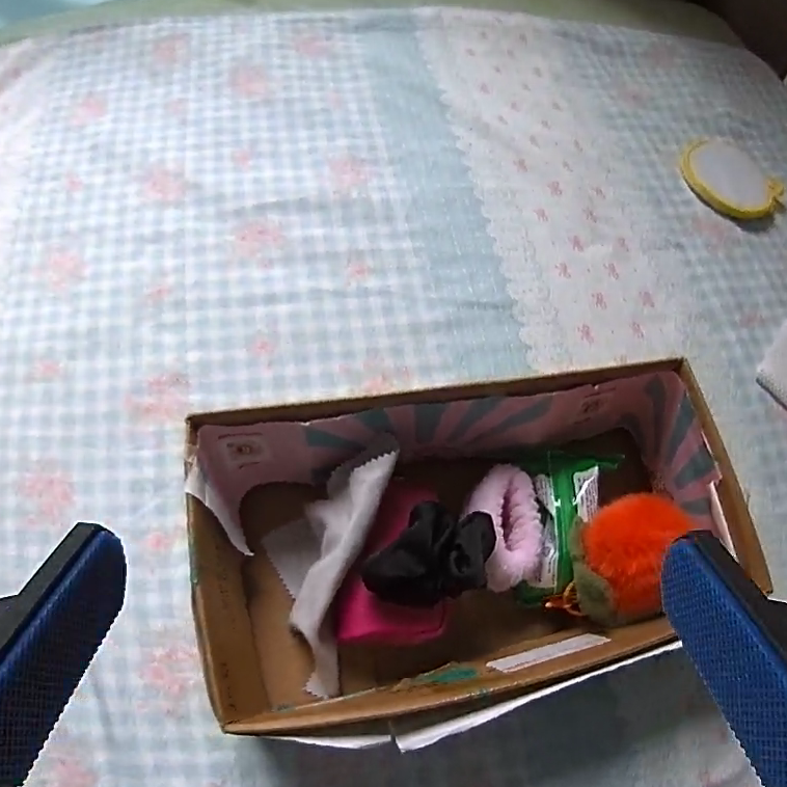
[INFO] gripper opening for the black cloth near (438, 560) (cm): 5
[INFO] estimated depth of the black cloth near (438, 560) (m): 0.34
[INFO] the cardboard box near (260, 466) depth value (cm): 39
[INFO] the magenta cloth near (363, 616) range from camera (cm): 34
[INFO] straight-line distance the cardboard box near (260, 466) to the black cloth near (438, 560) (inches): 5
